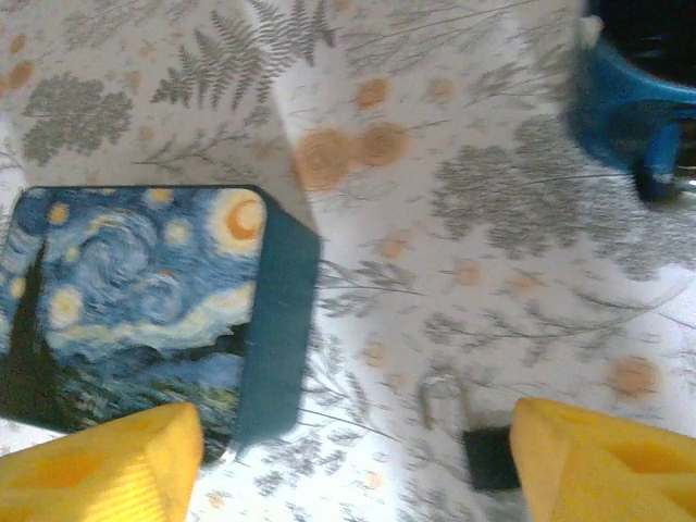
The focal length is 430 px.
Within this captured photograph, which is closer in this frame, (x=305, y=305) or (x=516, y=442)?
(x=516, y=442)

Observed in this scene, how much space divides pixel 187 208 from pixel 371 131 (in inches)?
5.03

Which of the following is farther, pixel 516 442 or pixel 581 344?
pixel 581 344

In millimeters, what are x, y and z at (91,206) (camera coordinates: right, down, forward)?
(-142, -30, 231)

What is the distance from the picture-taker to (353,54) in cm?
29.1

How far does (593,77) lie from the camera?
0.570 ft

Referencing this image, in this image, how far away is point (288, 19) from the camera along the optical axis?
0.315 m

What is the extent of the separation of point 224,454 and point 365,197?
0.532 feet

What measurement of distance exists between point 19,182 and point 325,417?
0.342 m

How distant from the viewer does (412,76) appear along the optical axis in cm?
27.4

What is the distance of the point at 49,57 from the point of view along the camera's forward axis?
39.1 cm

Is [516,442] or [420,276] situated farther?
[420,276]

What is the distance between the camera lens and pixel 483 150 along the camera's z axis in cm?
25.0

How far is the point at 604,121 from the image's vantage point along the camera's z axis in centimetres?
19.0

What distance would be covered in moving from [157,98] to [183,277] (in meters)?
0.208

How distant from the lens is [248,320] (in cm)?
18.8

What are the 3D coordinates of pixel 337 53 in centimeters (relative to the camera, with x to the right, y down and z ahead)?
(-0.9, -14.4, 29.5)
